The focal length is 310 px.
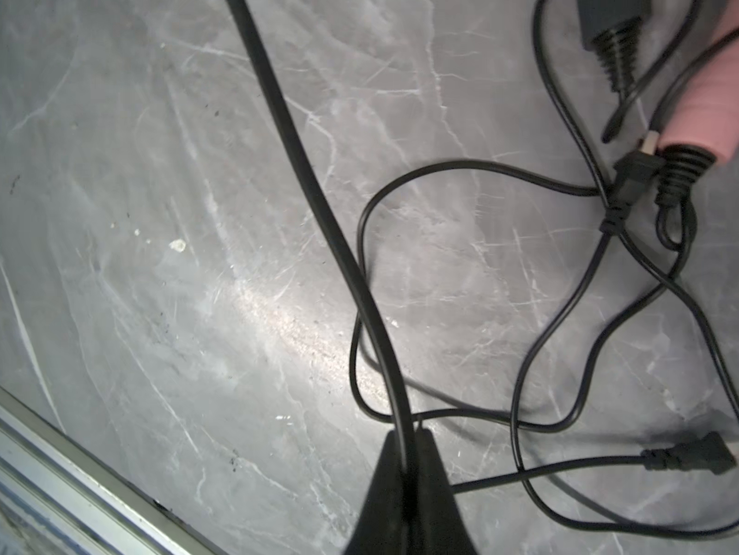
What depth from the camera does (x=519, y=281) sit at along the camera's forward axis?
20.0cm

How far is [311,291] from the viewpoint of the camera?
9.31 inches

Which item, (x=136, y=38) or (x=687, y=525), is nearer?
(x=687, y=525)

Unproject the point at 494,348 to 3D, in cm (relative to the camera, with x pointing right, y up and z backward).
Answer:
(8.7, -4.5, -20.8)

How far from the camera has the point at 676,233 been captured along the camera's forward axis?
0.568 feet

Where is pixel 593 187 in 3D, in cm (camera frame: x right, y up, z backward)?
(14.2, 5.3, -18.2)

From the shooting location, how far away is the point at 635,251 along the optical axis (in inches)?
6.94

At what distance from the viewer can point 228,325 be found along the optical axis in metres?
0.26

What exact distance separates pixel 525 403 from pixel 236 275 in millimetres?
229

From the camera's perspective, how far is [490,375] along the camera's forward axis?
0.21 metres

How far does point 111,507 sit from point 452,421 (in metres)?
0.31

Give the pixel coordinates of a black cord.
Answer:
(307, 163)

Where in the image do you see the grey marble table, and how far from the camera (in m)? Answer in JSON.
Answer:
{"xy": [134, 240], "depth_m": 0.269}

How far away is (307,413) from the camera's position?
0.811 ft

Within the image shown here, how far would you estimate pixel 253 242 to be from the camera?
0.24 m

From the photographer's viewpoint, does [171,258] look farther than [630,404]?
Yes

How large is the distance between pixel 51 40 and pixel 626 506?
0.54 metres

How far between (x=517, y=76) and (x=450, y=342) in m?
0.17

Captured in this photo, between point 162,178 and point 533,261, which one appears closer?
point 533,261
